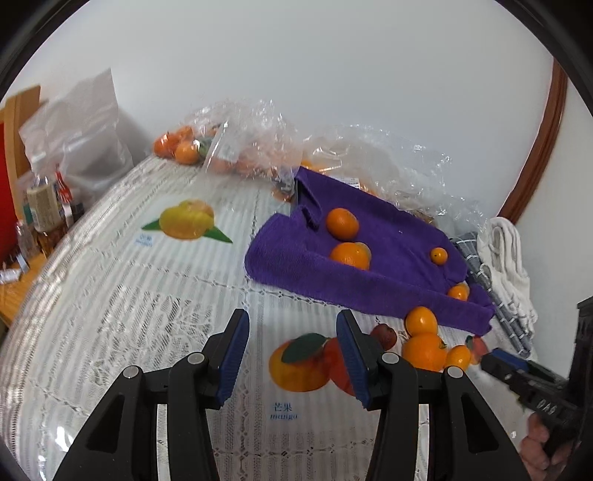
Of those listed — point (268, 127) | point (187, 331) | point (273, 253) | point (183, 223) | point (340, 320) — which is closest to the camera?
point (340, 320)

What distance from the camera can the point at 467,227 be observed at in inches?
17.03

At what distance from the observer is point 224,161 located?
0.917ft

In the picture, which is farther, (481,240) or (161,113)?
(481,240)

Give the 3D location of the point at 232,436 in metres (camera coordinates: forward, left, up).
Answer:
(0.093, 0.033, -0.098)

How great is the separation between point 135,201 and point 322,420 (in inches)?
10.24

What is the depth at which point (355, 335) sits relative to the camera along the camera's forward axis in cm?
9.0

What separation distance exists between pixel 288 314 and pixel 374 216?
0.852 feet

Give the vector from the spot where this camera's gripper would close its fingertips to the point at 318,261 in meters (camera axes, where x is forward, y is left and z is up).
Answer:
(0.042, -0.019, 0.031)

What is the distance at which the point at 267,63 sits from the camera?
29.4 centimetres

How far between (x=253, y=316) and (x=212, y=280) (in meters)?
0.043

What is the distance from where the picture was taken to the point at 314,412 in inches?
4.68

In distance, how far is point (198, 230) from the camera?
0.201 metres

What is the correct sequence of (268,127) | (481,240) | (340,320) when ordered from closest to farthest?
(340,320)
(268,127)
(481,240)

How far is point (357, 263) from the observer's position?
20.2 centimetres

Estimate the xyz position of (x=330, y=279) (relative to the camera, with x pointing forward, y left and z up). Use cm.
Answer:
(18.0, -3.0, -1.8)

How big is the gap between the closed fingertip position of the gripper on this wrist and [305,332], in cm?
4.1

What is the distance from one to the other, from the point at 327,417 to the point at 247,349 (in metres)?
0.070

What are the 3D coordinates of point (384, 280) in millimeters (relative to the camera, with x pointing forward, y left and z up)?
(186, -80, -20)

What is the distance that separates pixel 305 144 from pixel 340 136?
2.81 inches

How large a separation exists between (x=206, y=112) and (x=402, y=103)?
37.1 centimetres

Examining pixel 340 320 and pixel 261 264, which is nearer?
pixel 340 320

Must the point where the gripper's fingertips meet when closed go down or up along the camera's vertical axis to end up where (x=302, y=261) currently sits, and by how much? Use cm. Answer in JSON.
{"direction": "up", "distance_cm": 3.2}

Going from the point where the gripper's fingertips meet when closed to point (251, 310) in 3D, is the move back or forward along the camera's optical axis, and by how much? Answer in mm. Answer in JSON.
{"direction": "forward", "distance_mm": 32}

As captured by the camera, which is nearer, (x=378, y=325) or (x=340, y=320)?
(x=340, y=320)

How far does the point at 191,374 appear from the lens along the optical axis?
0.065 metres

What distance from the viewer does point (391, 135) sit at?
0.358m
